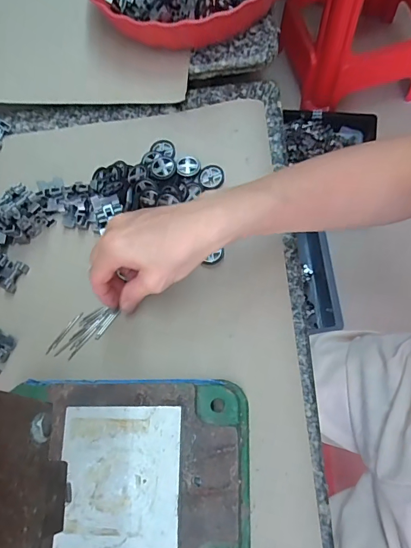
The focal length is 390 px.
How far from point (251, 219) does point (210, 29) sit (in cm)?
24.6

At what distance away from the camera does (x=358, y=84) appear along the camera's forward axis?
4.178 ft

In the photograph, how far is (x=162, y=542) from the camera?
0.245 meters

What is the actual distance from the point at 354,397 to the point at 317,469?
0.659ft

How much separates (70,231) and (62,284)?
61 millimetres

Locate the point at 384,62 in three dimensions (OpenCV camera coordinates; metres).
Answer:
(0.511, -0.573, 1.221)

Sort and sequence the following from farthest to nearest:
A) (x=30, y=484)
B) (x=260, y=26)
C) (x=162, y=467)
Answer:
(x=260, y=26)
(x=162, y=467)
(x=30, y=484)

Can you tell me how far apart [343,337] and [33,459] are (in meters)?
0.485

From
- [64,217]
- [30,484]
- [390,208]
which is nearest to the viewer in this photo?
[30,484]

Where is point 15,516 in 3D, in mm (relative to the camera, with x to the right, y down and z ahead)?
(-65, 84, 121)

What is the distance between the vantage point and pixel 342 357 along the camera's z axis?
0.503m

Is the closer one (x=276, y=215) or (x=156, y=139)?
(x=276, y=215)

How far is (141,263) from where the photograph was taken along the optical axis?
0.314m

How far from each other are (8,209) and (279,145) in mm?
290

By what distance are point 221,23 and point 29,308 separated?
13.76 inches

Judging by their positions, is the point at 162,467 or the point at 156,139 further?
the point at 156,139

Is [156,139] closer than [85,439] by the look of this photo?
No

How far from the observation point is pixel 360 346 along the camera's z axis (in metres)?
0.495

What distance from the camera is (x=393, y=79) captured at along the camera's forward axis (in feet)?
4.158

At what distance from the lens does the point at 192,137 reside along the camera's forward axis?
46.5 cm

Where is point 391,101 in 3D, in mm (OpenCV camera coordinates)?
(582, -509, 1317)

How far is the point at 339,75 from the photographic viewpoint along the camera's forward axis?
1.251 m

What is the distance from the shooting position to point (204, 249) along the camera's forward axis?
312 mm
